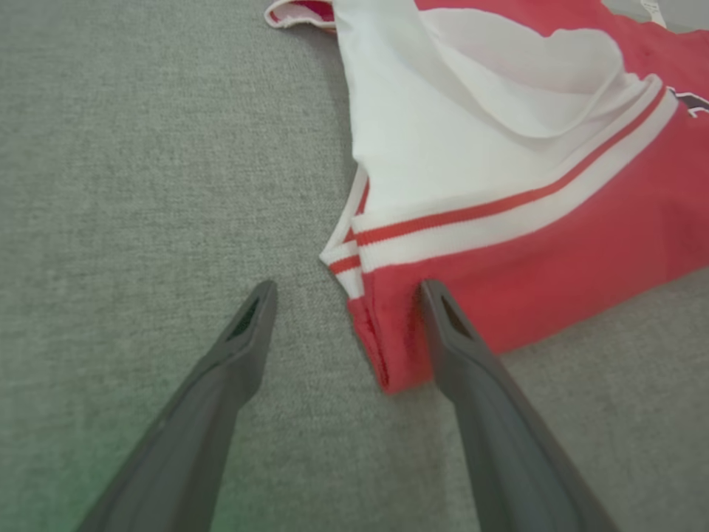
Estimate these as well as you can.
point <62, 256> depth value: 4 in.
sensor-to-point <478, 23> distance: 6 in.
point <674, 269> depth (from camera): 6 in.
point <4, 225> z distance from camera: 4 in.
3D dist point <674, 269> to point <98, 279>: 8 in.
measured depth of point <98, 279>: 4 in.
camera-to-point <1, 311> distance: 3 in.
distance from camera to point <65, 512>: 3 in.
